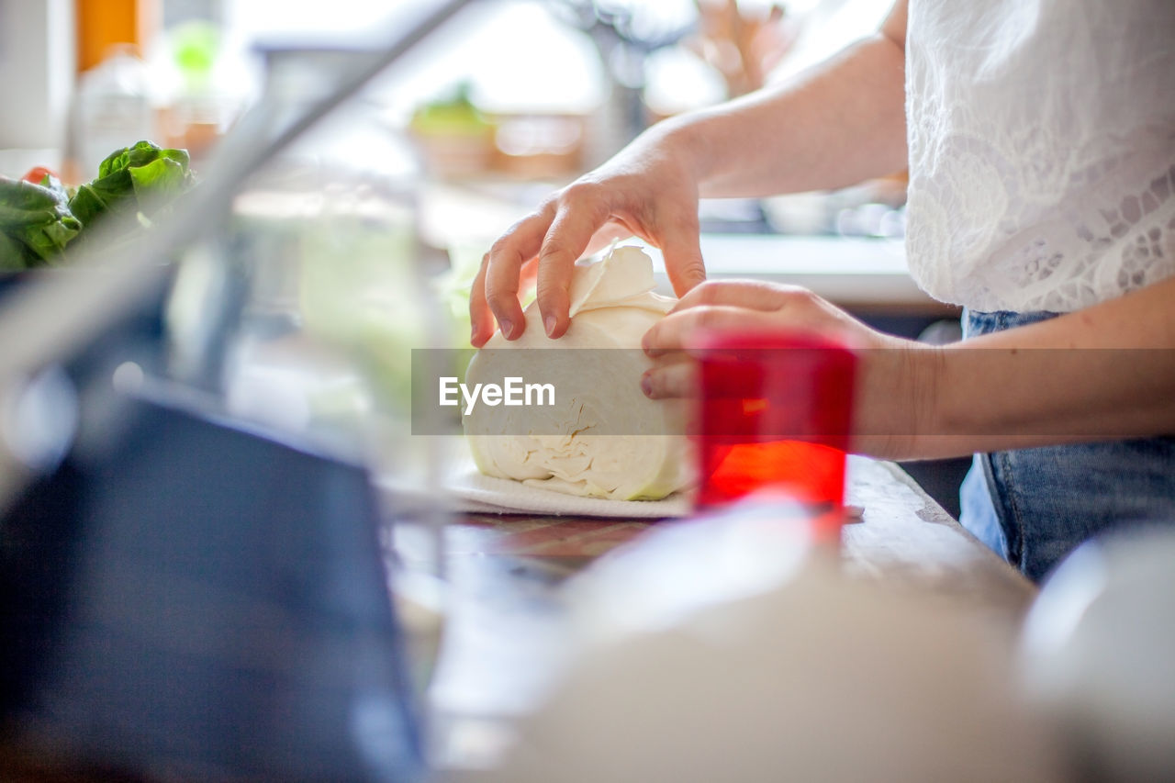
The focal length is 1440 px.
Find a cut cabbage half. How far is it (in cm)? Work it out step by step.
Location: (586, 395)
Opposite edges: (565, 492), (616, 247)
Apparent size = √((616 - 565)² + (492 - 247)²) = 250 px
Real size ≈ 16.8 cm
Distance from the camera = focal length · real size / apparent size = 1440 · 16.8 / 250 = 96.8 cm
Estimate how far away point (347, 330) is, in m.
0.676
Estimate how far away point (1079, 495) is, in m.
1.002
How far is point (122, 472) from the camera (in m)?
0.651
